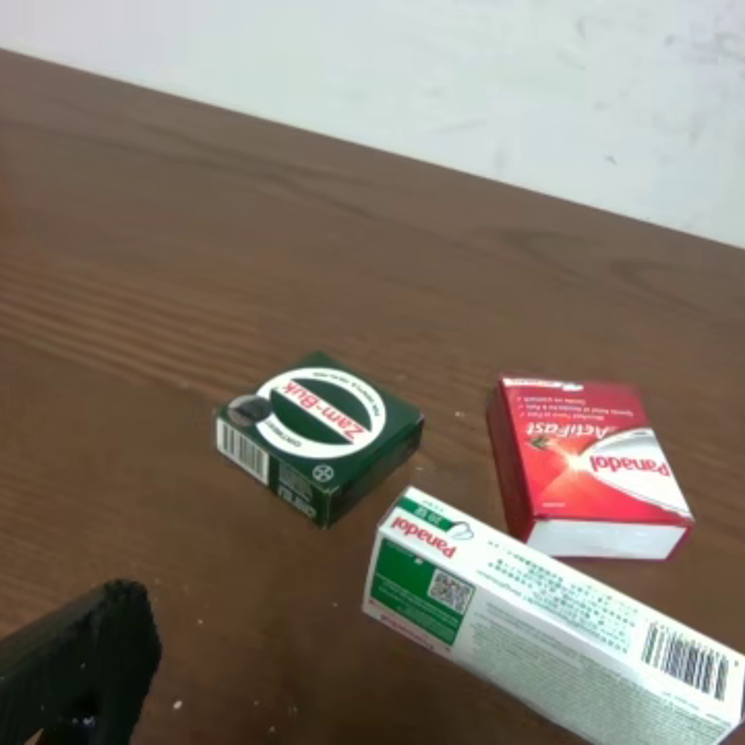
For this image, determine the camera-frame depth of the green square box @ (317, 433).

27.9 centimeters

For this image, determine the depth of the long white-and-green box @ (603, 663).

20.0 centimeters

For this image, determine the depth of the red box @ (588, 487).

28.1 centimeters

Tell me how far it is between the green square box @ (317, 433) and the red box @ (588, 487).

11.5 centimeters

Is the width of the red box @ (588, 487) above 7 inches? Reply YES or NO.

NO

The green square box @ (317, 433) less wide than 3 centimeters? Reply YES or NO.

NO

